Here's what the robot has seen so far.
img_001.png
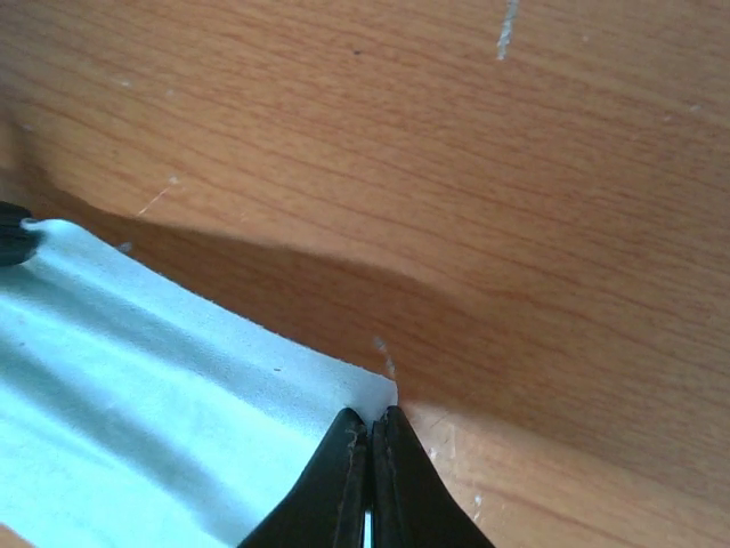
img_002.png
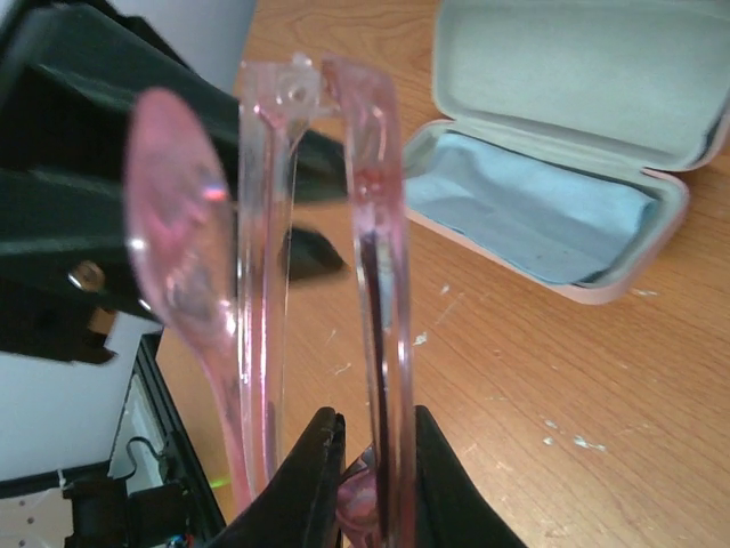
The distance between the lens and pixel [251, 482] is 97 millimeters.
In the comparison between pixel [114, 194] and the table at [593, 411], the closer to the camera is pixel [114, 194].
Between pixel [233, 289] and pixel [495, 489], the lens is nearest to pixel [233, 289].
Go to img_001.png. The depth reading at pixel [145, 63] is 109 millimeters.
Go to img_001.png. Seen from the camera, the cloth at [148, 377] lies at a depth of 109 millimeters.
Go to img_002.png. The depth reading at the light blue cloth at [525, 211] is 230 millimeters.
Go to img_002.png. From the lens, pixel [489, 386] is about 261 millimeters away.
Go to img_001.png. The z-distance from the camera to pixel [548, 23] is 86 millimeters.
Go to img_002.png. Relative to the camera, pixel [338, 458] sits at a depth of 75 millimeters.
